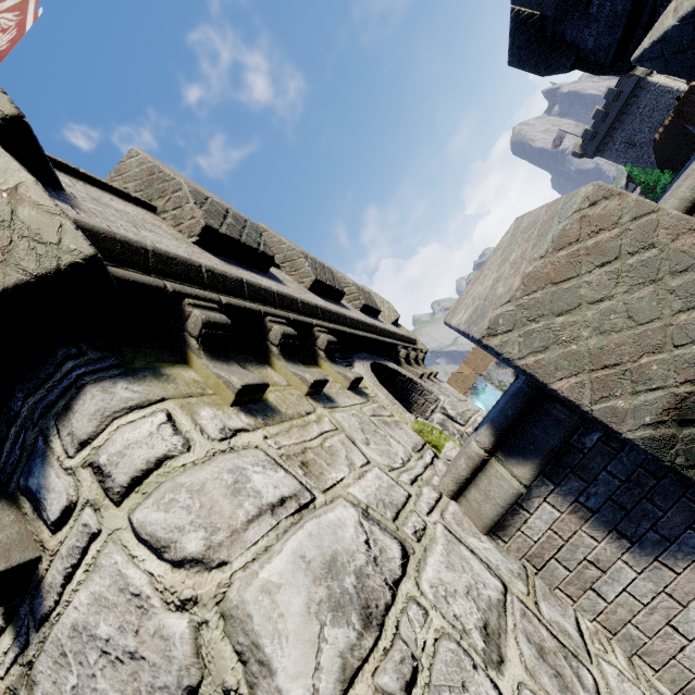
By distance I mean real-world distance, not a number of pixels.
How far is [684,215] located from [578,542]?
244 centimetres

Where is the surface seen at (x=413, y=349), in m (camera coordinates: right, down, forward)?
(1.84, 0.06, 9.64)

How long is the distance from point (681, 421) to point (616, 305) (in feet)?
2.67

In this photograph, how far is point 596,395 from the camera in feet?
7.59

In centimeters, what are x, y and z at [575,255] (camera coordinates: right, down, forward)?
(158, -64, 241)

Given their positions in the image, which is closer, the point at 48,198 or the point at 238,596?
the point at 238,596

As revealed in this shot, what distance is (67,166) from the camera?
10.9 feet

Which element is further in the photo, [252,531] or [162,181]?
[162,181]

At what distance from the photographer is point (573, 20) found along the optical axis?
8.82m

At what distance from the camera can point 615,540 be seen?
2651 mm

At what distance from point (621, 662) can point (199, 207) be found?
18.0 feet

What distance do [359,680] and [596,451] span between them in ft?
7.86

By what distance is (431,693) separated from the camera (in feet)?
4.61

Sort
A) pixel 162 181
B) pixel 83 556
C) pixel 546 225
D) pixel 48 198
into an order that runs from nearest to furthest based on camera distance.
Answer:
pixel 83 556 < pixel 48 198 < pixel 546 225 < pixel 162 181

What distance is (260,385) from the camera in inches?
99.3

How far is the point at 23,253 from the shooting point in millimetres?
1805

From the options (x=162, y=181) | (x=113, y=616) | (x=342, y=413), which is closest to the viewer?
(x=113, y=616)

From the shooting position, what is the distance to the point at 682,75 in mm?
3160

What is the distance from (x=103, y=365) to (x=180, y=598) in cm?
136

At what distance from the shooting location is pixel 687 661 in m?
2.45

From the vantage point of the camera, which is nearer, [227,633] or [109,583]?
[227,633]

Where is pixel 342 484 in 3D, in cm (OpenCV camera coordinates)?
(-4, 92, 235)

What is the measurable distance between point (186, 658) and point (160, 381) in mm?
1398
